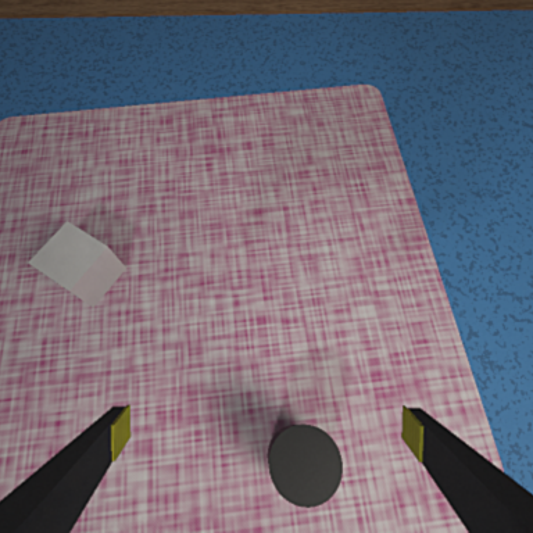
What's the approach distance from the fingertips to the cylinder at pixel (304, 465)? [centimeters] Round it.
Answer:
7 cm
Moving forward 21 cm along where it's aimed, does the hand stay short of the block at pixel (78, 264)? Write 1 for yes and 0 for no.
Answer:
0
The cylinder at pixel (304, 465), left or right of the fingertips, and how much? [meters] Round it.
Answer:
0.02 m to the right
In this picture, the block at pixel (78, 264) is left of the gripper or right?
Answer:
left
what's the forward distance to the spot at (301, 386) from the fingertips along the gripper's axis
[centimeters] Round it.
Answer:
15 cm
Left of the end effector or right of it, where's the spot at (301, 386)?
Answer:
right
